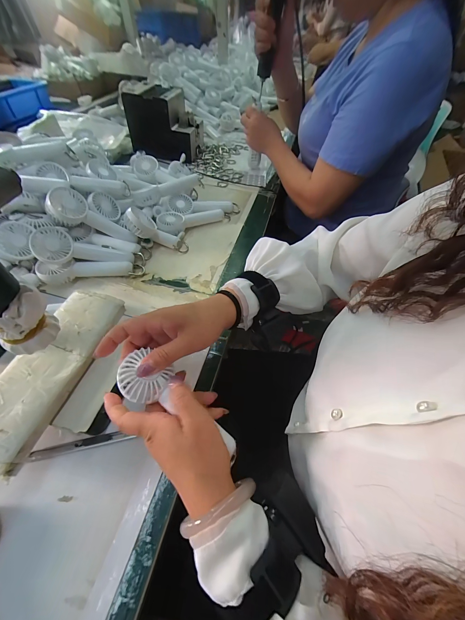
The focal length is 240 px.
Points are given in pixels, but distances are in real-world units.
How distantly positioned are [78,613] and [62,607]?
0.014 m

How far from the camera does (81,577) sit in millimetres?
219

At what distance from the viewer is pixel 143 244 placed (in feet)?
1.567

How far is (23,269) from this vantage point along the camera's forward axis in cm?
41.7

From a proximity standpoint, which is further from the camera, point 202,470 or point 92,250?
point 92,250

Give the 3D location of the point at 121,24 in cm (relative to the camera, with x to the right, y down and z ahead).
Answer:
(-49.7, -127.7, 109.1)

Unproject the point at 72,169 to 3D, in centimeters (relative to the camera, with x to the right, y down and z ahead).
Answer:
(-31.4, -27.4, 47.8)

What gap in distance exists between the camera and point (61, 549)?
0.753 feet

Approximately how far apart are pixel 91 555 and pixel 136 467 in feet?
0.244

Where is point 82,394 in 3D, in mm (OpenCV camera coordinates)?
(-174, 98, 282)

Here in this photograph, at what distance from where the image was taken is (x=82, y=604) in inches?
8.24

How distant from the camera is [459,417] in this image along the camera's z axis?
14.0cm

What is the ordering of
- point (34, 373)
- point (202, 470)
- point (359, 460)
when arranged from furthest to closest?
1. point (34, 373)
2. point (202, 470)
3. point (359, 460)

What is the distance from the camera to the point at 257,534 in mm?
190

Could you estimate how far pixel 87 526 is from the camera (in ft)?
0.790

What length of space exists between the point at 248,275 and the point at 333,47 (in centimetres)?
224.6

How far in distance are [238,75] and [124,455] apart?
1.463m

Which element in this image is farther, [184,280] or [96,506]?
[184,280]

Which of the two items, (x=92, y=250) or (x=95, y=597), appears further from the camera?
(x=92, y=250)

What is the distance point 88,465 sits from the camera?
10.57 inches

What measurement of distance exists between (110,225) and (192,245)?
0.153 meters

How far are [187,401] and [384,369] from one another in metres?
0.170

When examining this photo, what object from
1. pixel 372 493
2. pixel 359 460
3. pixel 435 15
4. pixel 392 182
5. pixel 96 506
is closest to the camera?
pixel 372 493
